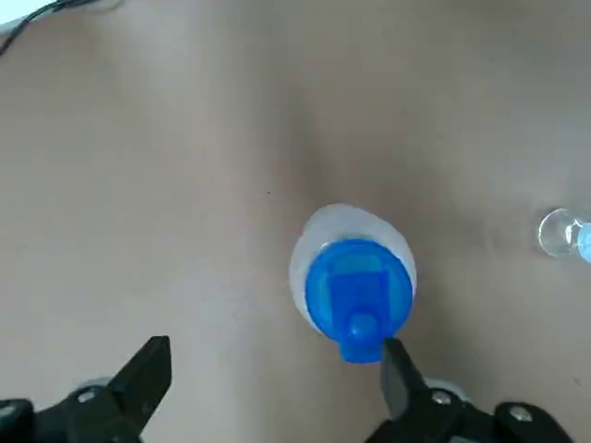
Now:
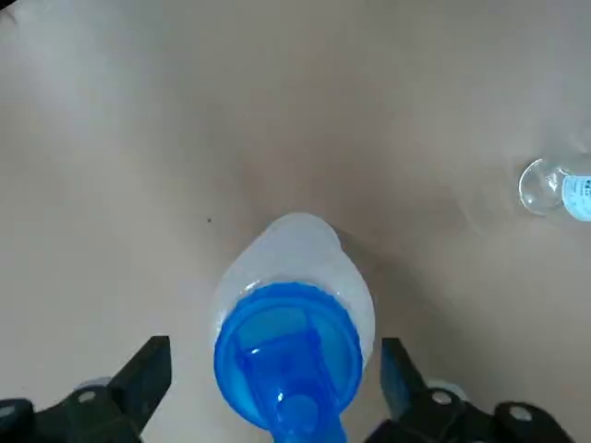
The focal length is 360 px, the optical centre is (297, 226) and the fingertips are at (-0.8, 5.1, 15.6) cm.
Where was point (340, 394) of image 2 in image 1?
[394, 320]
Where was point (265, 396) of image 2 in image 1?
[341, 312]
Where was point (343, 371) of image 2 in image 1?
[399, 303]
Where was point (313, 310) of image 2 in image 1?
[386, 259]
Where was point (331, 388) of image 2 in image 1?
[389, 314]
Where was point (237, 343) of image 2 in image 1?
[331, 269]
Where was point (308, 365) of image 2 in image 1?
[376, 295]
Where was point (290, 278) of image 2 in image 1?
[368, 239]
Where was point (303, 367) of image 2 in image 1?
[371, 296]
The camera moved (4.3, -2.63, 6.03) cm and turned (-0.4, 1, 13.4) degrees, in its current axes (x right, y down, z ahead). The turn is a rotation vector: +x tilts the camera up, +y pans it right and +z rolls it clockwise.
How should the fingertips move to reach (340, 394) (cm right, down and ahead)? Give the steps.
Match in image 1: (394, 320)
Lens distortion: small
Corrected for the turn = (394, 320) rotated by (0.4, -1, -13.4) degrees = (406, 293)
Parallax in y = 293 - 394 = -101 px
Pixels from centre = 293 - 226 = 67 px
Depth = (focal length * move down - pixels from centre * move ahead) / parallax = (360 * (-2.63) - 67 * 6.03) / (-101) = (-946.8 - 404.01) / (-101) = -1350.81 / (-101) = 13.4 cm
Right of the camera = (x - centre x) * depth / focal length = (340 - 297) * 13.4 / 360 = 1.6 cm
Down from the camera = (y - centre y) * depth / focal length = (394 - 226) * 13.4 / 360 = 6.3 cm
From the fingertips = (right, down, depth) - fingertips = (1.6, 6.3, 13.4) - (-0.8, 5.1, 15.6) = (2.4, 1.2, -2.2) cm
Between the fingers? maybe
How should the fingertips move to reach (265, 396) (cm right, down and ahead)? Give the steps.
Match in image 1: (341, 312)
Lens distortion: small
Corrected for the turn = (341, 312) rotated by (0.4, -1, -13.4) degrees = (353, 297)
Parallax in y = 297 - 396 = -99 px
Pixels from centre = 297 - 226 = 71 px
Depth = (focal length * move down - pixels from centre * move ahead) / parallax = (360 * (-2.63) - 71 * 6.03) / (-99) = (-946.8 - 428.13) / (-99) = -1374.93 / (-99) = 13.9 cm
Right of the camera = (x - centre x) * depth / focal length = (265 - 297) * 13.9 / 360 = -1.2 cm
Down from the camera = (y - centre y) * depth / focal length = (396 - 226) * 13.9 / 360 = 6.6 cm
From the fingertips = (right, down, depth) - fingertips = (-1.2, 6.6, 13.9) - (-0.8, 5.1, 15.6) = (-0.4, 1.5, -1.7) cm
Between the fingers? maybe
